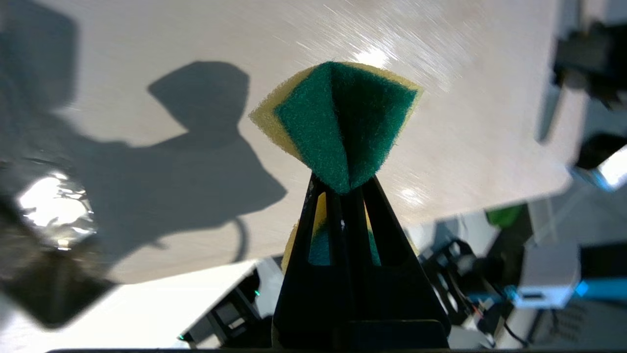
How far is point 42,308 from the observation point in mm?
310

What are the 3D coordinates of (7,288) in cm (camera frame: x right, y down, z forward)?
(-28.9, 10.0, 29.7)

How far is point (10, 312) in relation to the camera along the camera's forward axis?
0.972ft

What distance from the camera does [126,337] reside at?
13.87 inches

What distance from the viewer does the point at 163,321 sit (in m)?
0.375

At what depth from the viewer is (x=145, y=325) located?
1.194ft

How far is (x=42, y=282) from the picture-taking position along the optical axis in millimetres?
315

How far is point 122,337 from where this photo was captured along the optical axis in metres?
0.350

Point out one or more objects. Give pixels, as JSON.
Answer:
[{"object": "cutting board", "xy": [441, 122]}, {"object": "pinched sponge", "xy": [318, 122]}]

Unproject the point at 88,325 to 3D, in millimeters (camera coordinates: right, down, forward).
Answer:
(-238, 151, 331)

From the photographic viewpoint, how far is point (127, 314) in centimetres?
35.3

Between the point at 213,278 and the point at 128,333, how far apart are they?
10.6 centimetres
